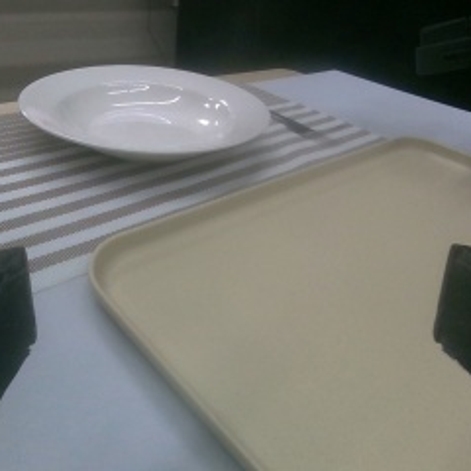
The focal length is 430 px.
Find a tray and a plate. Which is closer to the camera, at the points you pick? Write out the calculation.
Tray: pixel (269, 291), depth ≈ 23.2 cm
Plate: pixel (140, 112), depth ≈ 42.1 cm
Depths: 23.2 < 42.1
Closer: tray
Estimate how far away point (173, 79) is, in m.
0.445
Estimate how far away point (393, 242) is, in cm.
28.4
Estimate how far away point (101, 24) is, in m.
1.542
